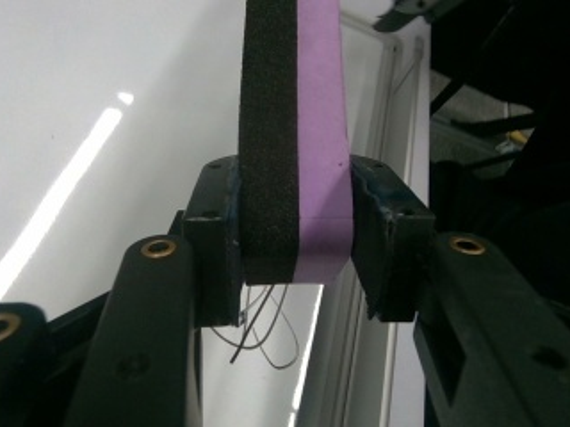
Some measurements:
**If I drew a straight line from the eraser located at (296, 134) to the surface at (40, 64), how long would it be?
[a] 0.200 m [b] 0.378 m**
a

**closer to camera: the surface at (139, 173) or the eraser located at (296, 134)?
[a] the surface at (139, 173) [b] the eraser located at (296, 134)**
b

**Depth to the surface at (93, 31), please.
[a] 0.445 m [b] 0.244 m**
b

